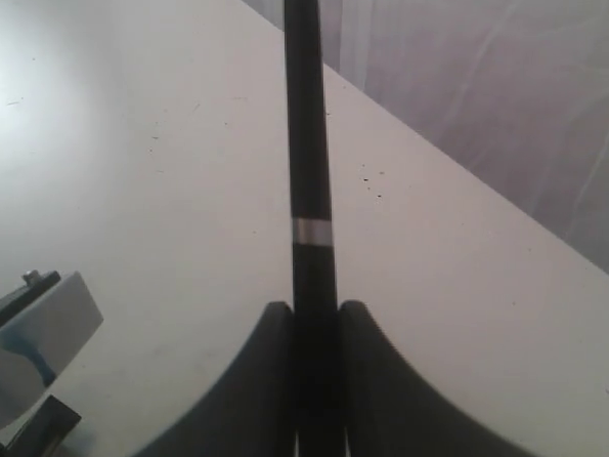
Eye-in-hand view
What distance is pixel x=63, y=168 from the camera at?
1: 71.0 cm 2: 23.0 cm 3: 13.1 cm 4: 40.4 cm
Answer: 4
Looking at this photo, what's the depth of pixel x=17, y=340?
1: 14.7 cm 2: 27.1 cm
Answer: 1
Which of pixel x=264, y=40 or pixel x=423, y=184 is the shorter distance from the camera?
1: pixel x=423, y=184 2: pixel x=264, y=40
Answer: 1
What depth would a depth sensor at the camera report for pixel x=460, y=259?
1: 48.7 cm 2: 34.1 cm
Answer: 2
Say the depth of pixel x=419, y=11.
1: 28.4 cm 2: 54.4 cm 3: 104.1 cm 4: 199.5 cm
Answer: 2
